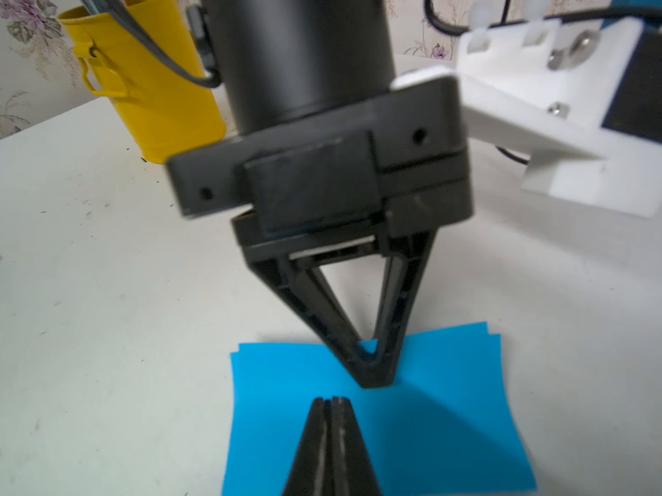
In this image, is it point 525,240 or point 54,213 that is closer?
point 525,240

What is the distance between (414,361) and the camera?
139mm

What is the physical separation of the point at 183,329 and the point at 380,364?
114 millimetres

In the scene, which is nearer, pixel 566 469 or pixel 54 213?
pixel 566 469

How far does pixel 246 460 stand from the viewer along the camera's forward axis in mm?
121

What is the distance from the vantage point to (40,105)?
43.6 cm

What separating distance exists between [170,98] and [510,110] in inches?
10.74

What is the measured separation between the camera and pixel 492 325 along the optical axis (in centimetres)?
14.9

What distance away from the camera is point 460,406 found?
12.7 cm

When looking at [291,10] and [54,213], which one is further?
[54,213]

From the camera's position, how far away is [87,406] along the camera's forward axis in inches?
5.64

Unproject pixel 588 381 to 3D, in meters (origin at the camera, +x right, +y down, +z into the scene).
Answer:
(0.112, 0.055, 0.129)

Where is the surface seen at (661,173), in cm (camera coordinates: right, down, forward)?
(10.4, -2.2, 9.4)

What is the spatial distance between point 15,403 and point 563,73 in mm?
281

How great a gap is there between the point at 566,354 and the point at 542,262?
0.169 ft

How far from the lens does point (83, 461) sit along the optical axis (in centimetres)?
12.8

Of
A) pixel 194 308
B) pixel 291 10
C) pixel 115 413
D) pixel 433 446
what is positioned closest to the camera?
pixel 291 10

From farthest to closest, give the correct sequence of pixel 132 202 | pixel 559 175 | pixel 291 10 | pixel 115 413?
pixel 132 202 > pixel 115 413 > pixel 559 175 > pixel 291 10

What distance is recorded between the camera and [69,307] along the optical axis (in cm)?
18.5

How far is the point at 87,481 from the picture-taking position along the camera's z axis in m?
0.123

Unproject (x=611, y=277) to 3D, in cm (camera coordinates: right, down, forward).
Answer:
(15.1, 1.5, 15.9)

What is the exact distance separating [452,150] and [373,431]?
0.364 feet

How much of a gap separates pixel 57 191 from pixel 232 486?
315 mm
